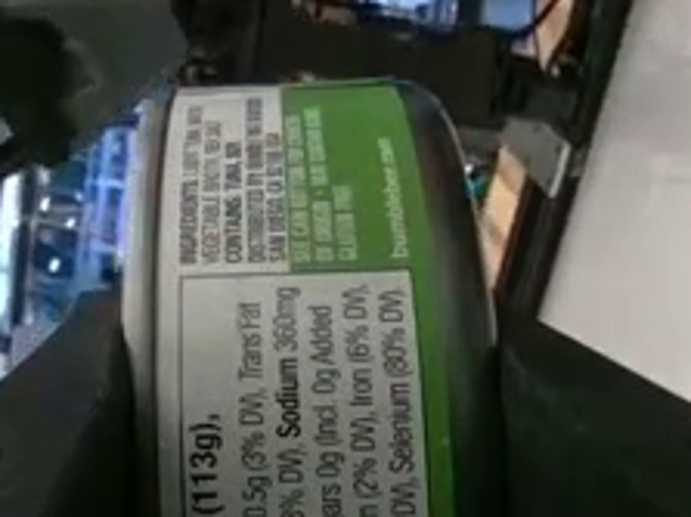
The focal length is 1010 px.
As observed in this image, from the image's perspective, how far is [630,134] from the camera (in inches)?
32.72

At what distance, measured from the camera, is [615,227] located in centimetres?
84.7

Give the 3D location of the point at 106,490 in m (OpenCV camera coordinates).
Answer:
(-0.018, 0.017, 0.074)

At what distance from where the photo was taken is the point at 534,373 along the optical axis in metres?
0.087

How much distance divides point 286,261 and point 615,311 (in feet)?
2.520

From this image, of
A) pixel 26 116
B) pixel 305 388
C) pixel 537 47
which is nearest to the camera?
pixel 305 388

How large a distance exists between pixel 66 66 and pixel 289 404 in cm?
18.9

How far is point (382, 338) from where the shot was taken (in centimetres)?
9.1

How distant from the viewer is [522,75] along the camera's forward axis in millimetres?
892

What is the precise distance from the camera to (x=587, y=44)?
86.3cm

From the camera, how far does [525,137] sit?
95.8 centimetres

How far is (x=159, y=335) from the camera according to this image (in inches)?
3.53

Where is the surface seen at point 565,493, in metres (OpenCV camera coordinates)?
(0.016, 0.017, 0.080)

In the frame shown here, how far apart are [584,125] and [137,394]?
838 millimetres

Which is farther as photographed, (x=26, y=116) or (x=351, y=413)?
(x=26, y=116)

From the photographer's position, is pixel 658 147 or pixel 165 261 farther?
pixel 658 147

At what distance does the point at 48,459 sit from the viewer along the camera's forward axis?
6.7 centimetres

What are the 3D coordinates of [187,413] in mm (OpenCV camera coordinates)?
(-14, 13, 87)

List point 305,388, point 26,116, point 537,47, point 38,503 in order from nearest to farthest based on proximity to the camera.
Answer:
1. point 38,503
2. point 305,388
3. point 26,116
4. point 537,47

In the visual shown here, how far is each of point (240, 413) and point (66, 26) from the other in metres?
0.184

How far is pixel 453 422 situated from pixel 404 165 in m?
0.026

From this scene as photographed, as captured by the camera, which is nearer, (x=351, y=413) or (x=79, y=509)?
(x=79, y=509)
